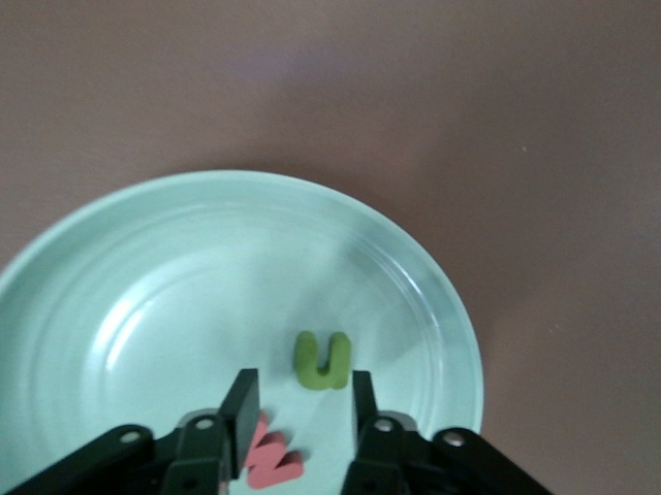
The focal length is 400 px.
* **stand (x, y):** not visible
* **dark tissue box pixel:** no dark tissue box visible
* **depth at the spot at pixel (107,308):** 15.8 centimeters
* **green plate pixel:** (154,268)
